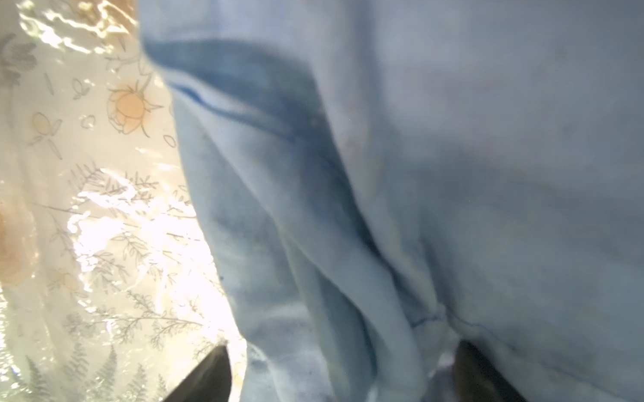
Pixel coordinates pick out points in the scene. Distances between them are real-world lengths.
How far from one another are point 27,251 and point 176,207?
10.2 cm

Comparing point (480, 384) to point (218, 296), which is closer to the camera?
point (480, 384)

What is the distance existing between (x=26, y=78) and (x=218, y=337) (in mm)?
145

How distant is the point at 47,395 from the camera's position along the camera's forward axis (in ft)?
0.661

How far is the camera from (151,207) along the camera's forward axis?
0.466 feet

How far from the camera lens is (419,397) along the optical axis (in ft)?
0.299

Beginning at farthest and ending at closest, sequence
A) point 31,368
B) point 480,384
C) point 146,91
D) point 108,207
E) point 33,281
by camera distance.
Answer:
1. point 31,368
2. point 33,281
3. point 108,207
4. point 146,91
5. point 480,384

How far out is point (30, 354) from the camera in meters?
0.193

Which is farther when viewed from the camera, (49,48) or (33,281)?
(33,281)

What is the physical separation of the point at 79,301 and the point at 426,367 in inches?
7.36

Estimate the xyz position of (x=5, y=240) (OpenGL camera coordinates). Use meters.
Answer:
(-0.175, -0.020, -0.170)

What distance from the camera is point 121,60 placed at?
0.408 ft

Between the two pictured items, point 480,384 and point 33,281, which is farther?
point 33,281

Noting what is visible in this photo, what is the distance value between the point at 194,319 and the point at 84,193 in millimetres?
80

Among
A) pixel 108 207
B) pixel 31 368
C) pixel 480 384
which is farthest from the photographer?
pixel 31 368

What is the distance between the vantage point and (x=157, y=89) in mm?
124

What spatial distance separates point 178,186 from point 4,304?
151mm

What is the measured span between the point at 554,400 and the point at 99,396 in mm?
240

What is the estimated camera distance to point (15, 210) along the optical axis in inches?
6.39

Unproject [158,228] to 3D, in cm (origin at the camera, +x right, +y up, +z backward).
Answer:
(-7.9, -1.2, -14.5)

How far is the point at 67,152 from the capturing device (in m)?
0.144

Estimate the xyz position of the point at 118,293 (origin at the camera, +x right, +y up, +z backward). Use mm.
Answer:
(-109, -46, -162)

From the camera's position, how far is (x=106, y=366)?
181 millimetres
